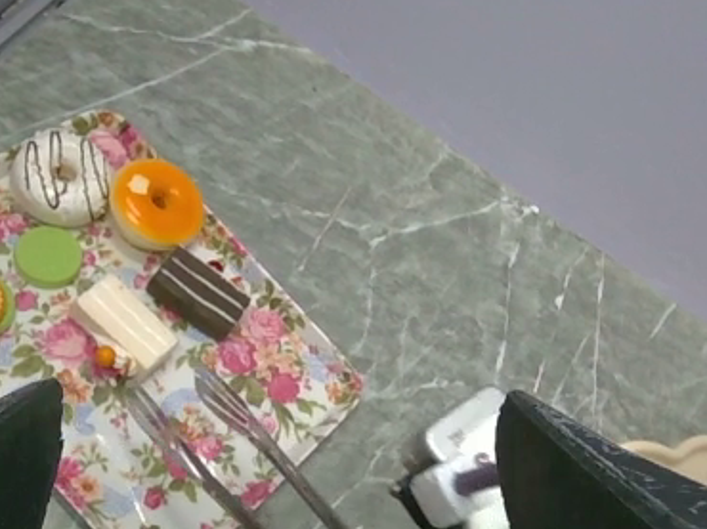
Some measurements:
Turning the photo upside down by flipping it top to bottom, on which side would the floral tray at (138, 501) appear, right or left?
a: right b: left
b
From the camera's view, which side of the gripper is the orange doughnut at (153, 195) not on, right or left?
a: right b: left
a
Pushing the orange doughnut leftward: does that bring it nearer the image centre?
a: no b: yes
a
